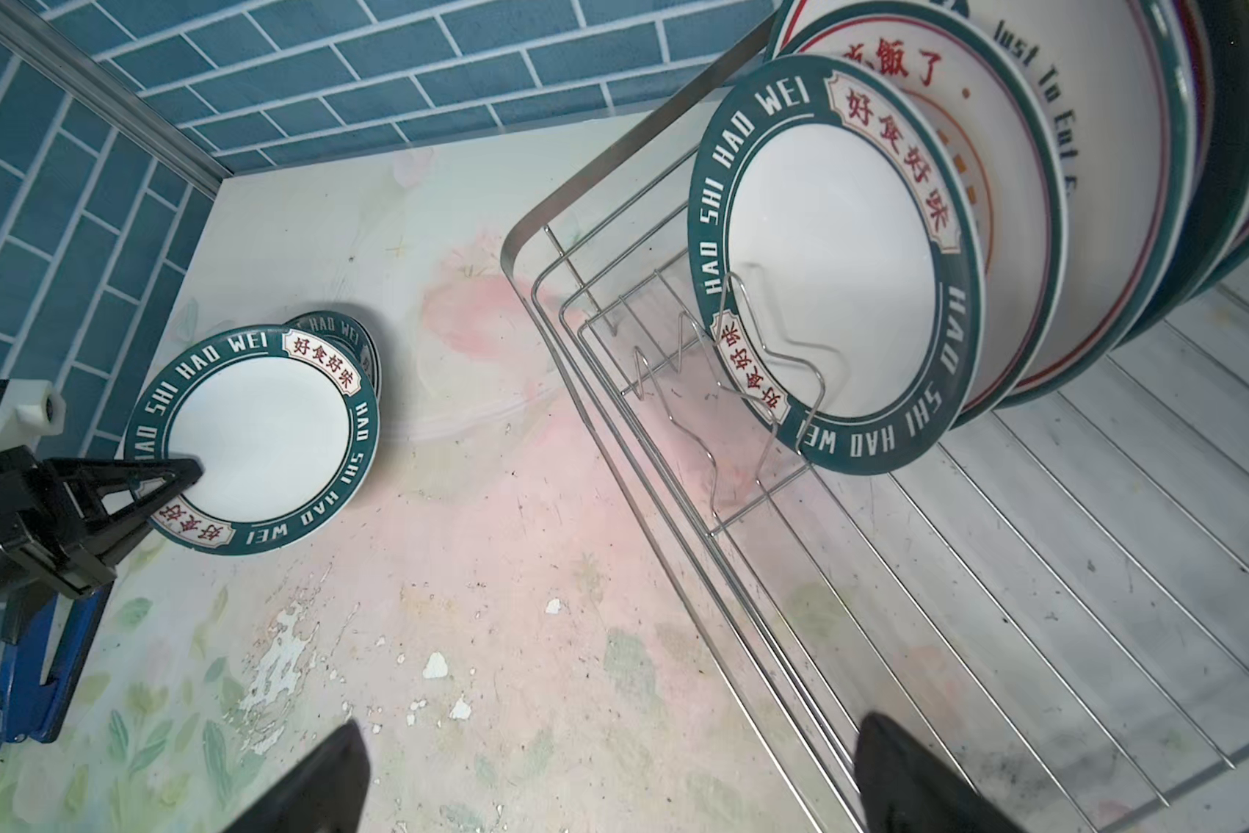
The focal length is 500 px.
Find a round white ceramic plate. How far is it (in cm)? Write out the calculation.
Pixel: (261, 427)
Endpoints: (233, 329), (281, 547)
Size in the image = √((281 - 233)² + (547 - 329)²) = 223 px
Physical size ≈ 17.5 cm
Distance from the camera = focal length × physical size / size in the image = 500 × 17.5 / 223 = 39.2 cm
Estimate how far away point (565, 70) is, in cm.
45.7
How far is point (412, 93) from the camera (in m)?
0.509
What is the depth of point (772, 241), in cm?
25.9
